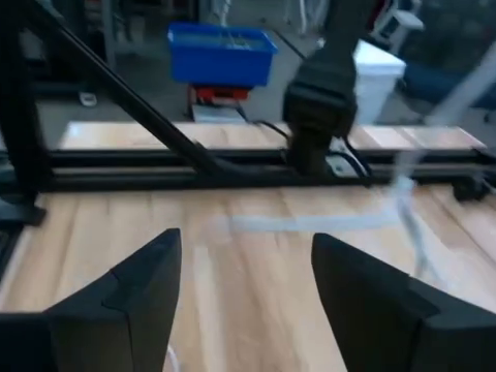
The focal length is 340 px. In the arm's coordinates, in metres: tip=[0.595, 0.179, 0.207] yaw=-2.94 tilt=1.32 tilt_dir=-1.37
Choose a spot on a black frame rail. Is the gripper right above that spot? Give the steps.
Black frame rail: pixel (24, 171)
Going straight down, the gripper lands: below the image
Error right in the image ≈ -0.234 m
Error up in the image ≈ 0.250 m
Image right, in the arm's axes = (cos(yaw), sin(yaw)) = (cos(-2.94), sin(-2.94)) = (-0.980, -0.200)
Image up, in the arm's axes = (-sin(yaw), cos(yaw)) = (0.200, -0.980)
Move = error right × image right + error up × image up = -0.234 × (-0.980, -0.200) + 0.250 × (0.200, -0.980) = (0.279, -0.198) m
New position = tip + move = (0.595, 0.179) + (0.279, -0.198) = (0.874, -0.019) m
Length of the move = √(0.279² + (-0.198)²) = 0.342 m
Lined up (within 0.02 m)? 0.342 ≥ 0.02, so no
